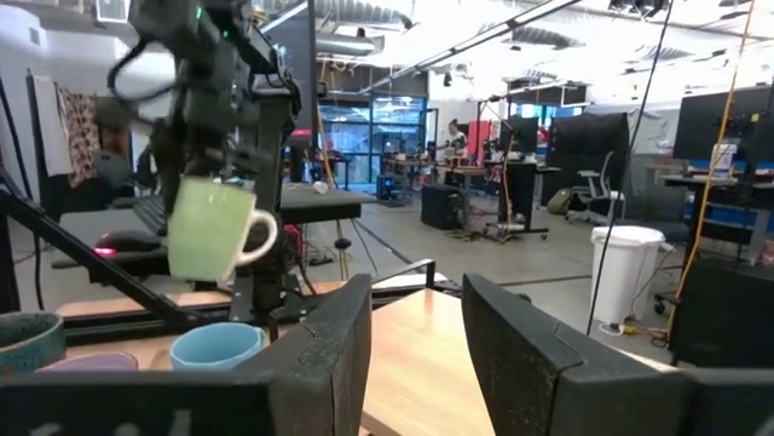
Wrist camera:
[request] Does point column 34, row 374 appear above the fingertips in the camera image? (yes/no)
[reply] No.
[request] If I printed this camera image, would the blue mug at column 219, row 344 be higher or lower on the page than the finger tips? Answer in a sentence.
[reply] The blue mug at column 219, row 344 is lower in the camera image.
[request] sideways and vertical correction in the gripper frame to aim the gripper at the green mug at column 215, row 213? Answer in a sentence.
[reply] Aligning the claw with the green mug at column 215, row 213 in the gripper's frame takes 16.9 centimeters left and 6.7 centimeters down.
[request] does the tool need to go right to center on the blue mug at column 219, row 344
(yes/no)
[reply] No.
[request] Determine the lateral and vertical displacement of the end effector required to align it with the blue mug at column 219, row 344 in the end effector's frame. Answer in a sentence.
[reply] To center the blue mug at column 219, row 344 on the tool axis, the gripper moves 20.0 centimeters left and 23.3 centimeters down.
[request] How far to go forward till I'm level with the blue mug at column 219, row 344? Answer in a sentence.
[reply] Only counting the approach direction, the blue mug at column 219, row 344 is forward of the fingertip plane by 27.1 centimeters.
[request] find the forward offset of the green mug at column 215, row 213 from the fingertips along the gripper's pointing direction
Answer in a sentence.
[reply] The remaining forward travel before the fingers are even with the green mug at column 215, row 213 is 24.9 centimeters.
